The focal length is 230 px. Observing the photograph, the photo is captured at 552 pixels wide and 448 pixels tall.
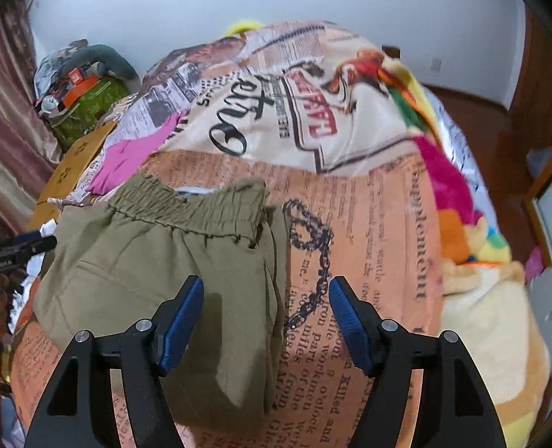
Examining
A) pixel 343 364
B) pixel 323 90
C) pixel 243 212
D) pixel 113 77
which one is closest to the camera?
pixel 343 364

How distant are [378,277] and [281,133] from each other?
0.683 ft

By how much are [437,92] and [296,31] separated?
4.821 ft

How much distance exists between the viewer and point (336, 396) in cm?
11.6

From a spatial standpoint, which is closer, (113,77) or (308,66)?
(308,66)

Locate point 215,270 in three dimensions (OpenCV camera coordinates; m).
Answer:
(-0.040, 0.031, 0.148)

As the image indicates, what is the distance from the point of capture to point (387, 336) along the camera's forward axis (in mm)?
67

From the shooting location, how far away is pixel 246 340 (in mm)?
118

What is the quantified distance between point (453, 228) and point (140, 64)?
1.875m

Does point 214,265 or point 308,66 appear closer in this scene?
point 214,265

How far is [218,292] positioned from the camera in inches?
5.38

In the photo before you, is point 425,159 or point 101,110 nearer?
point 425,159

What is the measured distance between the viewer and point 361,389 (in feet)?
0.395

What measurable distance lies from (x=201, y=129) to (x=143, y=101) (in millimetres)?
428

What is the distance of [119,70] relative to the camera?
103.6 centimetres

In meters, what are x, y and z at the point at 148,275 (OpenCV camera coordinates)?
(-0.089, 0.036, 0.138)

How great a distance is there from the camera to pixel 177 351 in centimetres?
6.9

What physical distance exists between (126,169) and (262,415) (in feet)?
1.521

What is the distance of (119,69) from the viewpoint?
1.029m

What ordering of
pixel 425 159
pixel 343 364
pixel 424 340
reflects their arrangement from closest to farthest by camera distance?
pixel 424 340
pixel 343 364
pixel 425 159

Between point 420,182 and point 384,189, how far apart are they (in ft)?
0.141

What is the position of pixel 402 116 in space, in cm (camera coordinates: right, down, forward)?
(18.7, -15.6, 26.8)

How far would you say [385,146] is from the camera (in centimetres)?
24.1
